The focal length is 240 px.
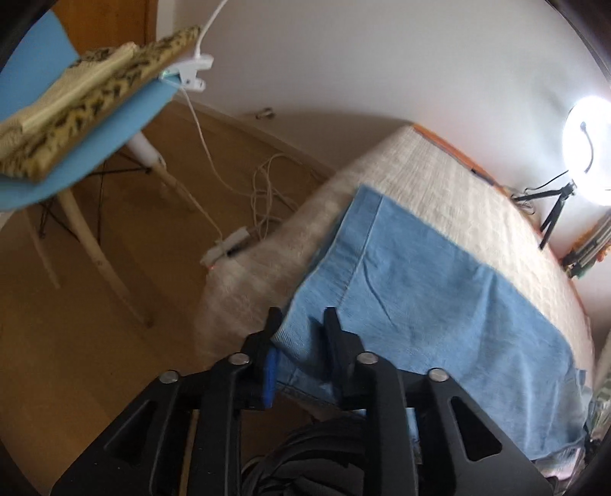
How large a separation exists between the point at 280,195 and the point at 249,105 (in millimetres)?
402

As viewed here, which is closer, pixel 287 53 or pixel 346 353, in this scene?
pixel 346 353

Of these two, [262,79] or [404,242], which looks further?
[262,79]

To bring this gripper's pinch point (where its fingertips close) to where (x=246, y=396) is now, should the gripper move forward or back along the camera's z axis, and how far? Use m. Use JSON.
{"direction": "back", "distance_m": 0.066}

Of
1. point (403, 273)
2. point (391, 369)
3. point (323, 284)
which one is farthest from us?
point (403, 273)

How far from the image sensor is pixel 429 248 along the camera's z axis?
23.4 cm

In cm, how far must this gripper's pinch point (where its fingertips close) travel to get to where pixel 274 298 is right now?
5.3

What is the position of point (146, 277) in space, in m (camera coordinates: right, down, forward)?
(-0.465, 0.077, 0.591)

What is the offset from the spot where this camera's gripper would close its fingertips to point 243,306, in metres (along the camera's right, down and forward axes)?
(-0.045, 0.007, 0.045)

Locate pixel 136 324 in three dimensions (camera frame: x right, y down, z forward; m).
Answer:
(-0.477, 0.209, 0.532)

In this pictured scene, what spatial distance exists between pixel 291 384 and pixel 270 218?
24.38 inches

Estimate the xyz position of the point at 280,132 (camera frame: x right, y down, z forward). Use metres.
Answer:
(-0.075, -0.438, 0.777)

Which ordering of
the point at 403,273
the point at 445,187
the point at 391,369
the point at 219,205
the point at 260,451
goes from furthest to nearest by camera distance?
the point at 219,205 > the point at 260,451 > the point at 445,187 > the point at 403,273 > the point at 391,369

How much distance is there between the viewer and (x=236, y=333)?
6.58 inches

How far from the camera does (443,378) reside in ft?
0.198

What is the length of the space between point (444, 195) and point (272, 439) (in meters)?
0.646

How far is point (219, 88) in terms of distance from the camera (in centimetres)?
75.8

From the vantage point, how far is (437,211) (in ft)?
0.923

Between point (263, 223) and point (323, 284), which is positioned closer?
point (323, 284)

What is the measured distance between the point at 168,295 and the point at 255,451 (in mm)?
487

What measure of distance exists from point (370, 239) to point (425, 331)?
0.101 m

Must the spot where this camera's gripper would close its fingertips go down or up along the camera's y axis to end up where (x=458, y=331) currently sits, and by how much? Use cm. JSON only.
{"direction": "down", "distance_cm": 4.1}

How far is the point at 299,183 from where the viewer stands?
2.620 feet

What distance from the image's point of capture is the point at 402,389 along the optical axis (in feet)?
0.188

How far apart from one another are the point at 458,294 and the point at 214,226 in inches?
26.18

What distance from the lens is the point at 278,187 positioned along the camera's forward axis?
30.19 inches

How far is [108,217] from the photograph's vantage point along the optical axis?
25.64 inches
